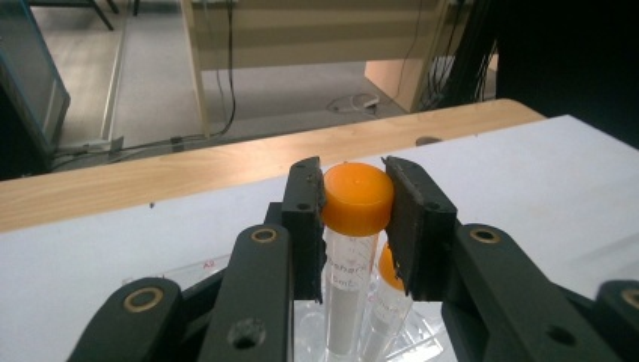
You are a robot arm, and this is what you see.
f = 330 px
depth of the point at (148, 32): 2.70 metres.
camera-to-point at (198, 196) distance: 0.31 metres.
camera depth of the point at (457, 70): 1.40 metres.
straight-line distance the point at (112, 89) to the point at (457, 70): 1.85 metres.
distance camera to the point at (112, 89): 1.87 metres.
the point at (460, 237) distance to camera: 0.07 metres.
